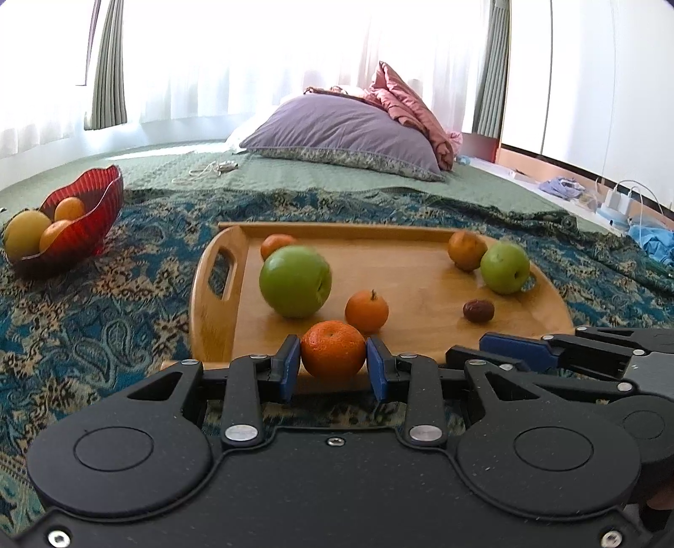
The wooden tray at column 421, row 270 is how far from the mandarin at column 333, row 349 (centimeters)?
Straight line: 23.4 centimeters.

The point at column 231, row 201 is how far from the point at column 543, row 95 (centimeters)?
Straight line: 152.7 centimeters.

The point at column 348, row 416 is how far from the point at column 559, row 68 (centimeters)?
Straight line: 164.8 centimeters.

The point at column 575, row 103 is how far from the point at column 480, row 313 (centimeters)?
Straight line: 137.5 centimeters.

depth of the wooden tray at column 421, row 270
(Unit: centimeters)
The camera is 34.8 centimeters from the wooden tray at column 421, row 270.

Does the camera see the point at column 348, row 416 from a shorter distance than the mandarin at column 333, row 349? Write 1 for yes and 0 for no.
0

